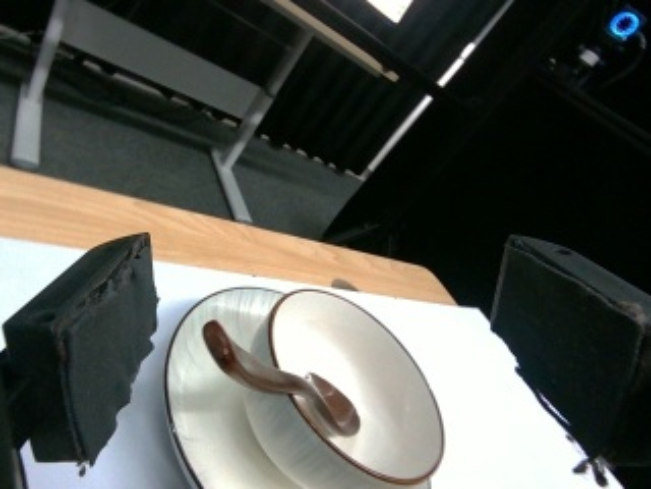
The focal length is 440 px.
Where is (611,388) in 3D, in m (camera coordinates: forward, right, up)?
(0.075, 0.046, -0.023)

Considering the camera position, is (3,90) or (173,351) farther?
(3,90)

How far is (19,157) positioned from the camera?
108.9 centimetres

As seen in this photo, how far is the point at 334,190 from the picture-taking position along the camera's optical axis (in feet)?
8.202

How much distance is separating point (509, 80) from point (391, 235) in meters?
0.591

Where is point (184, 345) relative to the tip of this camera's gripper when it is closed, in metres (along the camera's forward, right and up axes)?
(0.124, -0.078, -0.049)

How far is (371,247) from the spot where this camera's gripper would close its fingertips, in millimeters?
1489

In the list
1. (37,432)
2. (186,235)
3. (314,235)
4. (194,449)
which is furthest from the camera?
(314,235)

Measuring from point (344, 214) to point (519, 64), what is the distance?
2.336 feet

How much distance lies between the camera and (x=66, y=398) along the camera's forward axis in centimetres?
5.9

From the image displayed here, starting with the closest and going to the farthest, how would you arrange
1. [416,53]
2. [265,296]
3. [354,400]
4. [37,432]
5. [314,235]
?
[37,432] → [354,400] → [265,296] → [314,235] → [416,53]

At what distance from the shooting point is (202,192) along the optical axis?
1597 mm

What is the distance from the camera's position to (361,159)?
2717 millimetres

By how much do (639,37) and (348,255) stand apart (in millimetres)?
1195

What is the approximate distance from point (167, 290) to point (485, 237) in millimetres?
1219

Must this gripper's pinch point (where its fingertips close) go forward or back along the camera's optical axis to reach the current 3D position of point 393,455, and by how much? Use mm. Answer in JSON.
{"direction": "forward", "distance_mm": 130}

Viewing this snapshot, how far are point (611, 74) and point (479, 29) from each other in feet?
4.100

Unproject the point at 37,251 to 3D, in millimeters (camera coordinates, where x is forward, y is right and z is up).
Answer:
(249, -173, -4)

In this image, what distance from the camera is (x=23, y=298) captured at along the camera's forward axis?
22.1 centimetres

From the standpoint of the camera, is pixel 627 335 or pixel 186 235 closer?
pixel 627 335

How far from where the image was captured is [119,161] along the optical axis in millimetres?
1414

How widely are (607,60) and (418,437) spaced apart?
1405 mm

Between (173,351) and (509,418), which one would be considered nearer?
(173,351)

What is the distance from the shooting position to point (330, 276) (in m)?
0.490

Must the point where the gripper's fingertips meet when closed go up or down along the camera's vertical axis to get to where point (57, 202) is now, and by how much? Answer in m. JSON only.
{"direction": "up", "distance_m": 0.038}

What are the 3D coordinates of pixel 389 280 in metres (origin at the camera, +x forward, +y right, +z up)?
(0.578, 0.081, -0.046)

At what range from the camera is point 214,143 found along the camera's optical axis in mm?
1987
